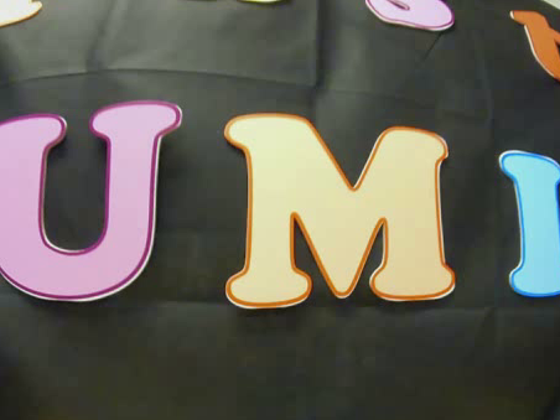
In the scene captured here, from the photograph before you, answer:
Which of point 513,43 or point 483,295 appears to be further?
point 513,43

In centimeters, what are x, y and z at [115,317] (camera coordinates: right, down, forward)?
(-21.2, 14.8, 45.9)

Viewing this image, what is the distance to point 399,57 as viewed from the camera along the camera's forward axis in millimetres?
624

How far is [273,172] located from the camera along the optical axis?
1.723 feet

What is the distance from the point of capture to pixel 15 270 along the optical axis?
452 millimetres

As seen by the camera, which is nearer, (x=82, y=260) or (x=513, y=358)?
(x=82, y=260)

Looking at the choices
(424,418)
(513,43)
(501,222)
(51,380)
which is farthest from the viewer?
(513,43)

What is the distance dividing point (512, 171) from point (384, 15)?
1.302 feet

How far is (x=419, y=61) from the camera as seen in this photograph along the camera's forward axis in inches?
24.65

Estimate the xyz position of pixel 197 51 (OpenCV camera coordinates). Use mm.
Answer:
(-124, -292, 575)

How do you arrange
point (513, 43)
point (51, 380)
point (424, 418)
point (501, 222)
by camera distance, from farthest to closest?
point (513, 43) → point (501, 222) → point (424, 418) → point (51, 380)

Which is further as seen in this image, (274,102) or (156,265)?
(274,102)

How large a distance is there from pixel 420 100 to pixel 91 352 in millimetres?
648

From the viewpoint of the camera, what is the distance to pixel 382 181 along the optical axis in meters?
0.55

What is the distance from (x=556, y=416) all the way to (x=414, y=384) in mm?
389

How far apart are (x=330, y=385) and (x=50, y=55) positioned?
0.74 metres

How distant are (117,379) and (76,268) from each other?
0.584 feet

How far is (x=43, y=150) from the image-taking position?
495mm

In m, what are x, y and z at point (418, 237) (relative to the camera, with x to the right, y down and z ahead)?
(0.192, 0.037, 0.529)

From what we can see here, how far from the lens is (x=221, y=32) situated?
0.59 m

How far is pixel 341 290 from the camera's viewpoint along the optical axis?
49.9 cm

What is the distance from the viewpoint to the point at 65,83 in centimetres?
53.3

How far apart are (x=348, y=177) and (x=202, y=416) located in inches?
16.78
